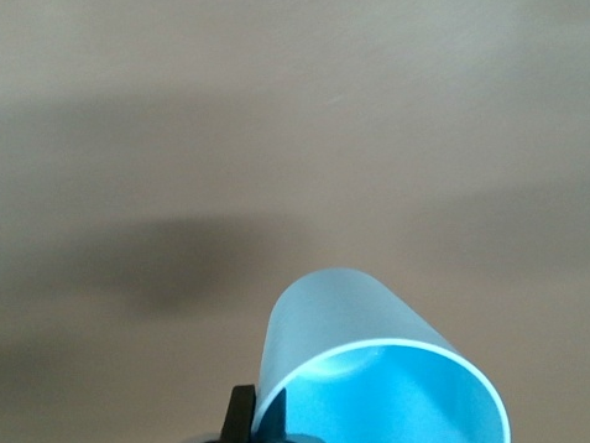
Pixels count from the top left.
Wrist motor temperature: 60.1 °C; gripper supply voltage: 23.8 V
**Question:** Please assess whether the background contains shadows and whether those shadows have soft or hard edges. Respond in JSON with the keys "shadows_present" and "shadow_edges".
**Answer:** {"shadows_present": true, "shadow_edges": "soft"}

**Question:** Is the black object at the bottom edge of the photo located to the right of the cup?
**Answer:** No, it is at the cup's left.

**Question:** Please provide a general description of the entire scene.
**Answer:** A light-blue, cup-like object with an open, rounded rim appears at the bottom of the view, with a dark piece resembling a gripper finger beside it. The remainder of the photo shows a plain, greyish-brown surface marked by soft, diffuse shadows.

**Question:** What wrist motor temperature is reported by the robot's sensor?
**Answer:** The reported wrist motor temperature is 60.1 °C.

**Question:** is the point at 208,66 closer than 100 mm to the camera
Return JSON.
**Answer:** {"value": false}

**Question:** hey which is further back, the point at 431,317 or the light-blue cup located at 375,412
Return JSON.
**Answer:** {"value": "point at 431,317"}

